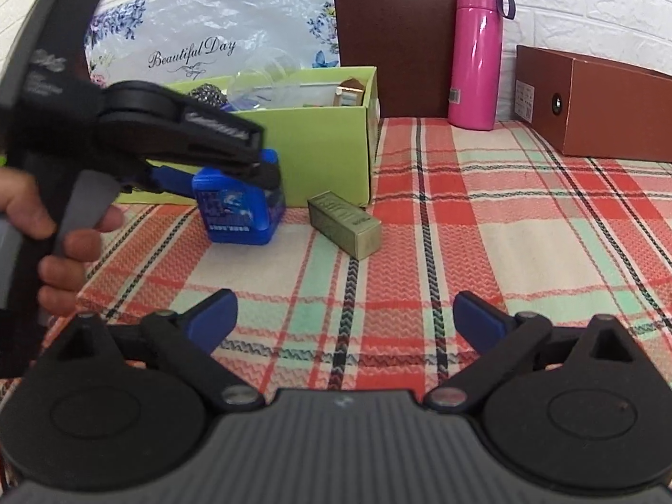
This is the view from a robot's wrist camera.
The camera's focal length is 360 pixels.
Operator: Which of the pink bottle at (x=476, y=55) or the small gold bar at (x=345, y=224) could be slid left, as the camera sees it, without getting any closer to the other? Answer in JSON.
Robot: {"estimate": "the small gold bar"}
Operator: Suppose the small gold bar at (x=345, y=224) were placed in the pink bottle at (x=476, y=55)'s spot. Would it appear smaller in the camera image than it does now? Answer in JSON.
Robot: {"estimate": "yes"}
Operator: If I want to set a napkin beside the pink bottle at (x=476, y=55) on the side facing the small gold bar at (x=345, y=224), which side of the pink bottle at (x=476, y=55) is that in the image, right or left? Answer in JSON.
Robot: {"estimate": "left"}
